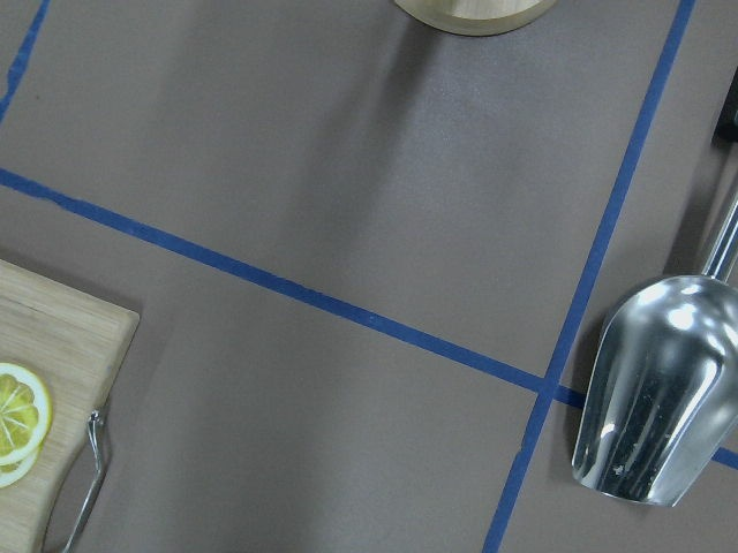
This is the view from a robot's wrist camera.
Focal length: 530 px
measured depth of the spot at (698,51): 0.361 meters.
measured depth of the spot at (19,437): 0.311 meters.
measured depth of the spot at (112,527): 0.331 meters.
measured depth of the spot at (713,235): 0.314 meters.
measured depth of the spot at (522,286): 0.348 meters.
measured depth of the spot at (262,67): 0.353 meters.
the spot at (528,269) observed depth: 0.349 meters.
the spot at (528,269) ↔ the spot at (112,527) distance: 0.310 meters.
